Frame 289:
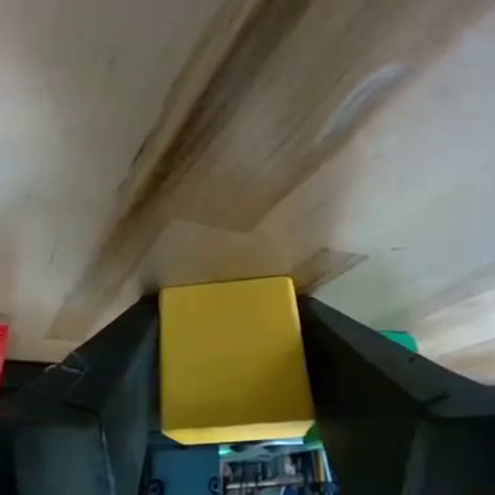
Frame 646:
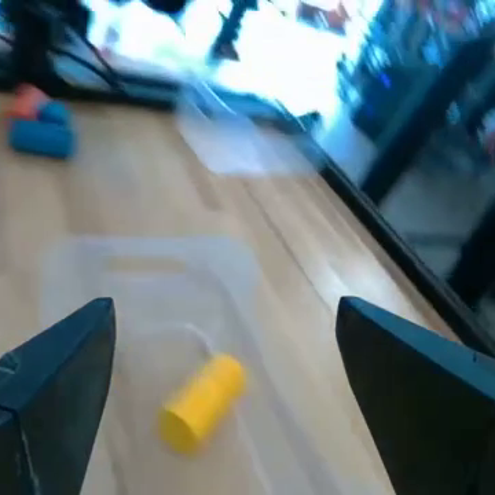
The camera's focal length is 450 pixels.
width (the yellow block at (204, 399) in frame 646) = 3.1 centimeters
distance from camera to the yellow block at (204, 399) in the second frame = 27.0 centimeters
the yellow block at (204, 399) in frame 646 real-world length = 6.8 centimeters
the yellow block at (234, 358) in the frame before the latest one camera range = 9.1 centimeters
